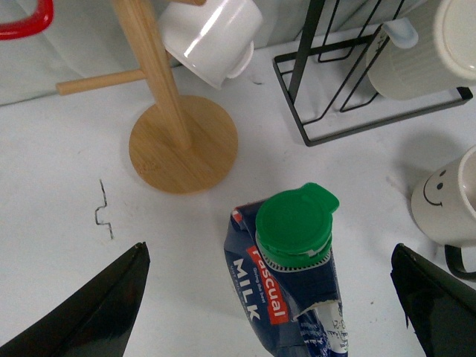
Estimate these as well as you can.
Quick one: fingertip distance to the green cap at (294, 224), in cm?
2.3 centimetres.
